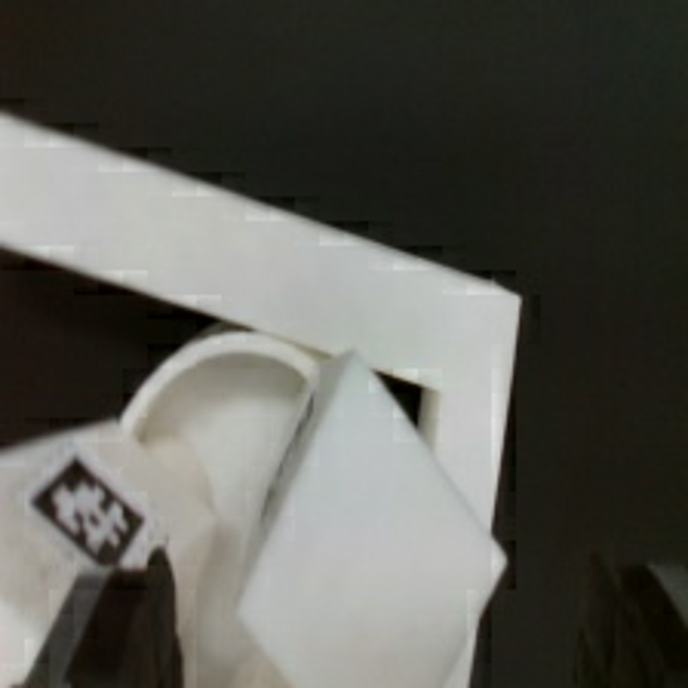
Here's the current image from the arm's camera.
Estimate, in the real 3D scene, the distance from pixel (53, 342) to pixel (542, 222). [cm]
Roughly 17.4 cm
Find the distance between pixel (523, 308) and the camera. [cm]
Roughly 17.3 cm
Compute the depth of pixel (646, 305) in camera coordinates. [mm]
Roughly 174 mm
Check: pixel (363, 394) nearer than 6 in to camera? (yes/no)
Yes
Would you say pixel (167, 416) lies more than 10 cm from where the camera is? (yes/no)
Yes
